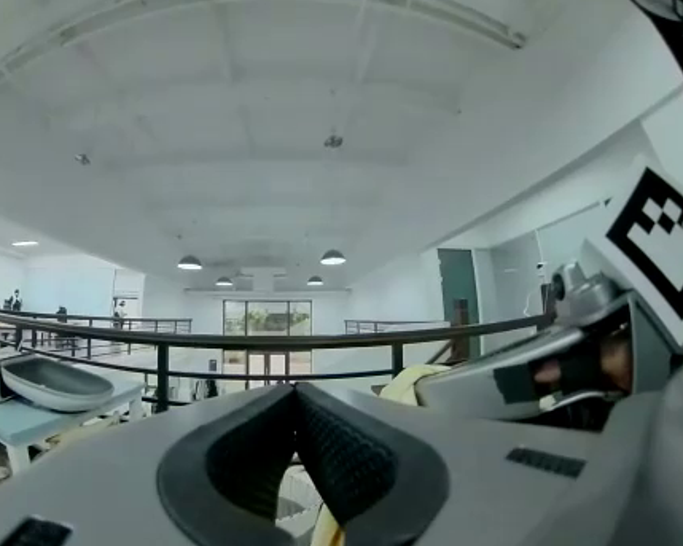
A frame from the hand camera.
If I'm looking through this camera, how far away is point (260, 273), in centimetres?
693.8cm
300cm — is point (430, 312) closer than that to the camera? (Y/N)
N
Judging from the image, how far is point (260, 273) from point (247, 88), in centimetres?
546.1cm
